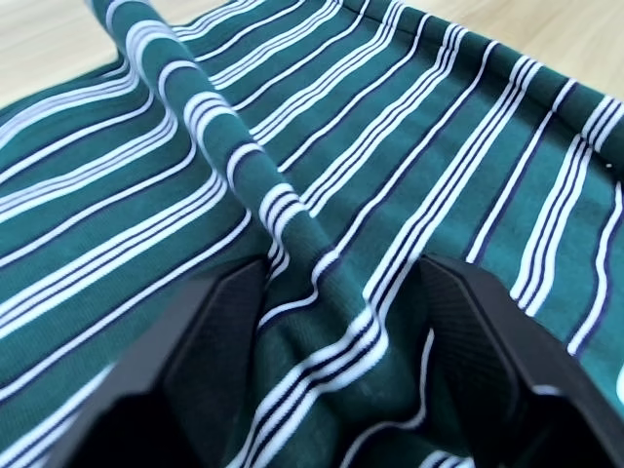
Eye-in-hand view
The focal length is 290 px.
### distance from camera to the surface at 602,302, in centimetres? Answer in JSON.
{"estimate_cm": 9.0}

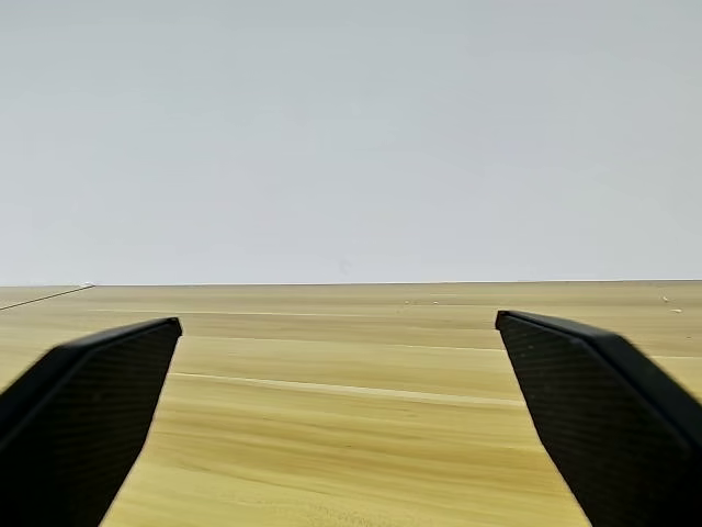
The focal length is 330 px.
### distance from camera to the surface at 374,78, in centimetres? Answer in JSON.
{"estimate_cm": 55.0}

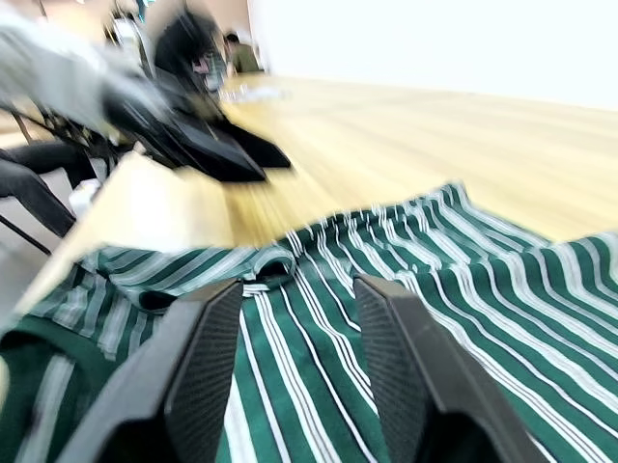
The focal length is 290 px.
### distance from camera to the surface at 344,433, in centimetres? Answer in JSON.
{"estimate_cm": 14.1}

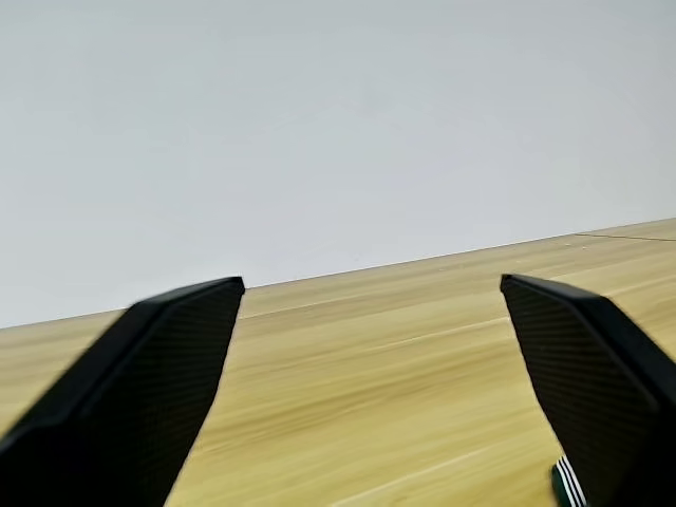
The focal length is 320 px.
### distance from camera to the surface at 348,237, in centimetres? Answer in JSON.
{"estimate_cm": 68.6}

